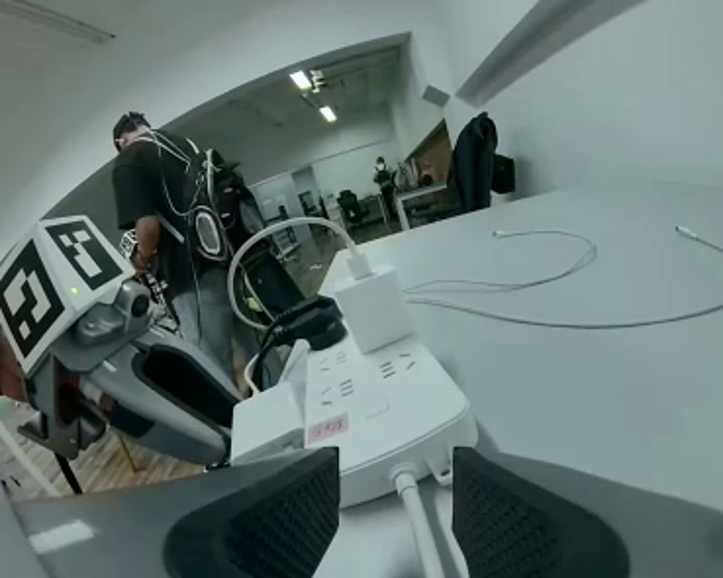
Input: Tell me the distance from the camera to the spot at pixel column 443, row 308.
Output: approximately 0.32 m
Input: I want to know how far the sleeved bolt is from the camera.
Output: no sleeved bolt in view
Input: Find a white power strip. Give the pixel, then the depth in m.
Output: column 353, row 388, 0.18 m
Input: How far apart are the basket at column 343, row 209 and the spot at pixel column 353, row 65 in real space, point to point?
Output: basket not visible
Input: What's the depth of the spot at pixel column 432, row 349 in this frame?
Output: approximately 0.25 m
